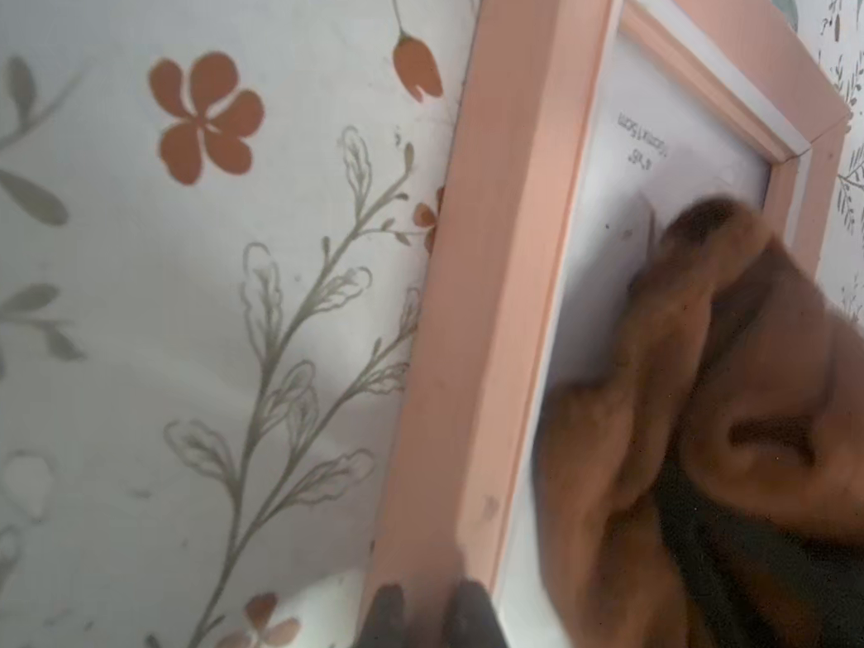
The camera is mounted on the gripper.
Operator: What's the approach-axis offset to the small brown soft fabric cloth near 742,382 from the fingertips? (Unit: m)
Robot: 0.035
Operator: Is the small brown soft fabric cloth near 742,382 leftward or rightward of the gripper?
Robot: right
